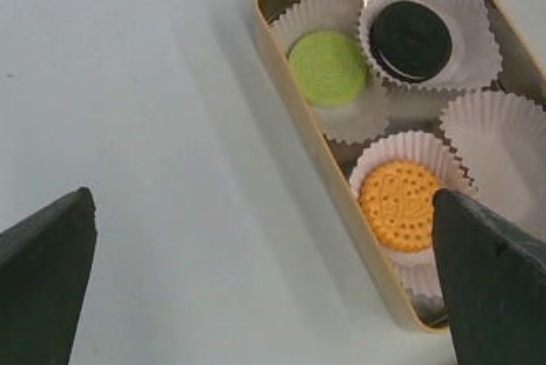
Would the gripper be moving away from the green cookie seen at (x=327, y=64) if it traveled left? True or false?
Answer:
True.
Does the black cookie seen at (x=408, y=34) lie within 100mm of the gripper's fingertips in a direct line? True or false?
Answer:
False.
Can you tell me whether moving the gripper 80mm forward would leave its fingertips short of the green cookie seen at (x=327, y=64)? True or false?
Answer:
True.
